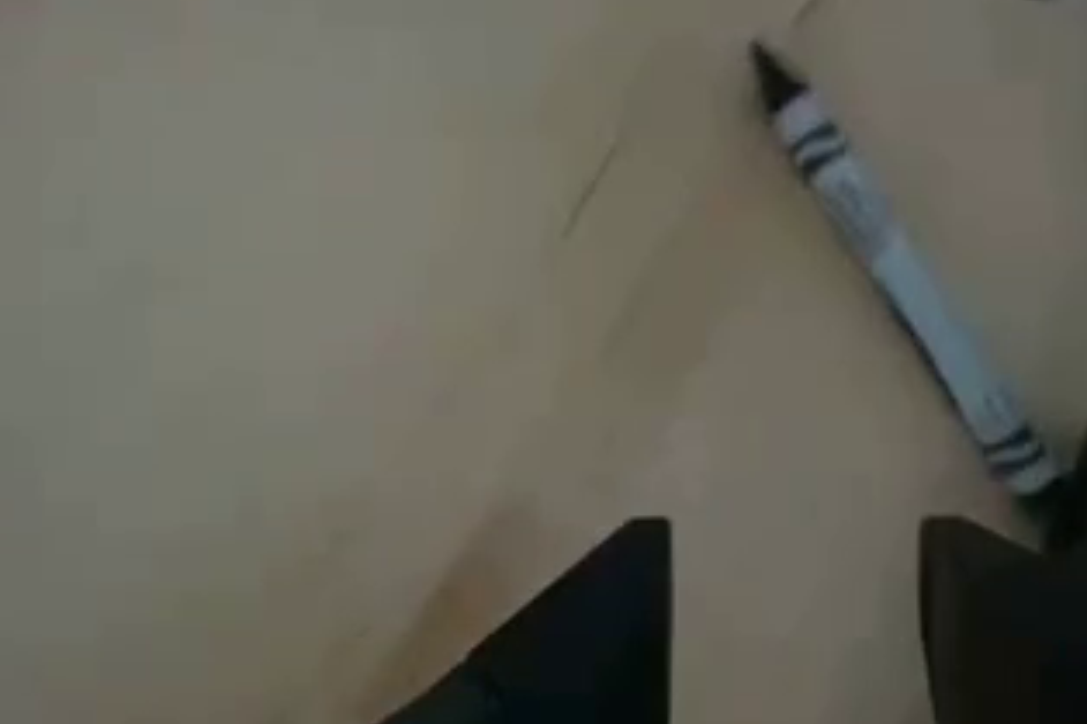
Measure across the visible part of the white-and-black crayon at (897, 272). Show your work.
True span ~ 9.2 cm
Opposite edges: (751, 50), (1047, 498)
Span in pixels = sqrt((1047 - 751)**2 + (498 - 50)**2) = 537 px
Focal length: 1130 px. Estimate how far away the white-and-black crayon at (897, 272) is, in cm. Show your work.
Distance from the camera = focal length * true span / span in pixels = 1130 * 9.2 / 537 = 19.4 cm
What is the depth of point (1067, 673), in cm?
7.4
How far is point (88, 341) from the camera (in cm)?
15.1
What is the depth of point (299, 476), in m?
0.156
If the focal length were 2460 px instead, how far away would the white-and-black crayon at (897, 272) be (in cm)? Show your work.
Distance from the camera = focal length * true span / span in pixels = 2460 * 9.2 / 537 = 42.1 cm
